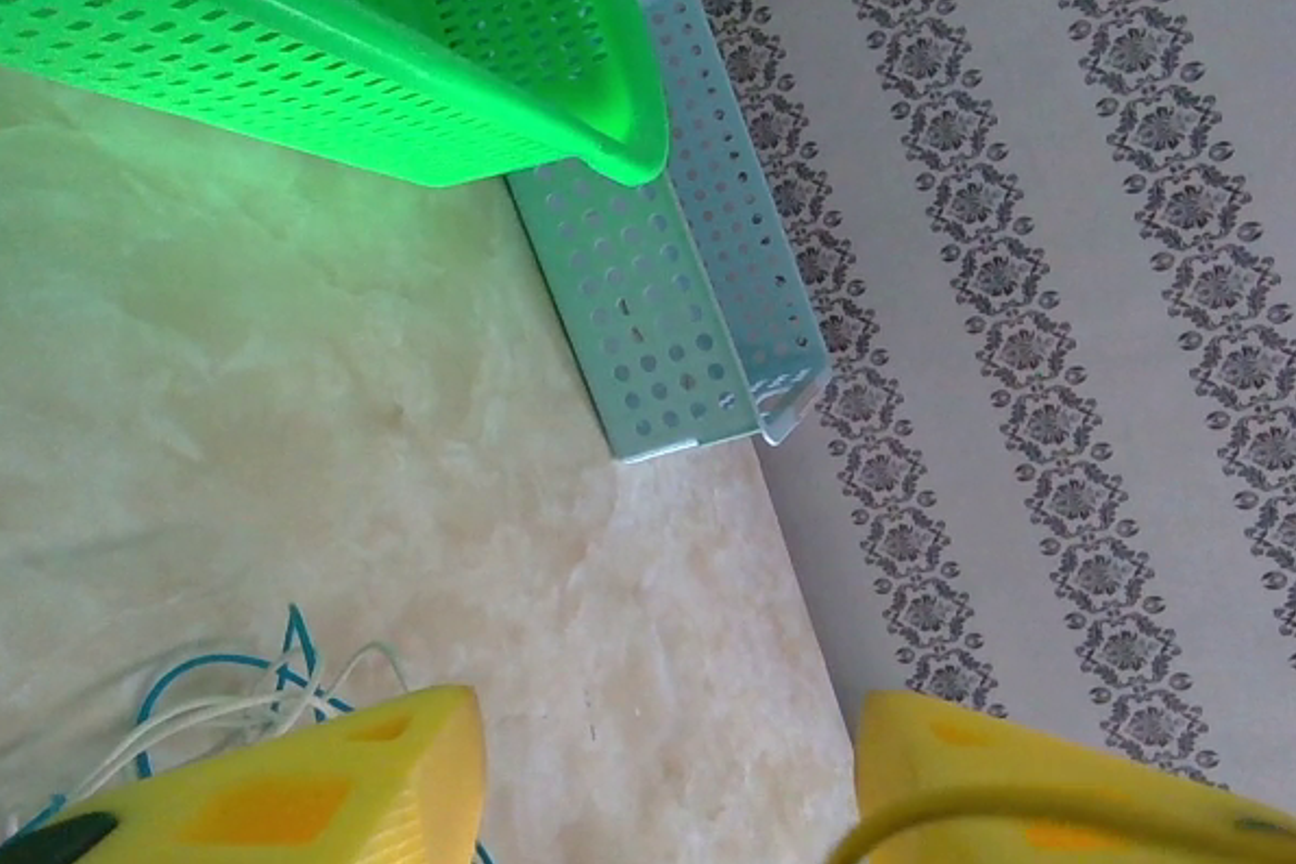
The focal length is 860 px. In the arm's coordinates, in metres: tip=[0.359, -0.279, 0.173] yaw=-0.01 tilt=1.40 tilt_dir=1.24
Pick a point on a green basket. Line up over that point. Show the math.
Green basket: at (190, 29)
Spot straight below the gripper: left of the picture
Error right in the picture ≈ -0.064 m (measured in the arm's xy plane; from this camera angle, the point appears right of the landing spot)
Error up in the picture ≈ 0.155 m
Picture right, in the arm's axes = (cos(yaw), sin(yaw)) = (cos(-0.01), sin(-0.01)) = (1.000, -0.010)
Picture up, in the arm's axes = (-sin(yaw), cos(yaw)) = (0.010, 1.000)
Move = error right * picture right + error up * picture up = -0.064 * (1.000, -0.010) + 0.155 * (0.010, 1.000) = (-0.062, 0.156) m
New position = tip + move = (0.359, -0.279) + (-0.062, 0.156) = (0.297, -0.123) m
Distance to move = sqrt((-0.062)^2 + 0.156^2) = 0.168 m
Already lined up (within 0.02 m)? 0.168 >= 0.02, so no
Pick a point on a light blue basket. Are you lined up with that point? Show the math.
Light blue basket: at (680, 297)
Spot straight below the gripper: left of the picture
Error right in the picture ≈ 0.145 m
Error up in the picture ≈ 0.279 m
Picture right, in the arm's axes = (cos(yaw), sin(yaw)) = (cos(-0.01), sin(-0.01)) = (1.000, -0.010)
Picture up, in the arm's axes = (-sin(yaw), cos(yaw)) = (0.010, 1.000)
Move = error right * picture right + error up * picture up = 0.145 * (1.000, -0.010) + 0.279 * (0.010, 1.000) = (0.148, 0.278) m
New position = tip + move = (0.359, -0.279) + (0.148, 0.278) = (0.507, -0.001) m
Distance to move = sqrt(0.148^2 + 0.278^2) = 0.315 m
Lined up (within 0.02 m)? 0.315 >= 0.02, so no
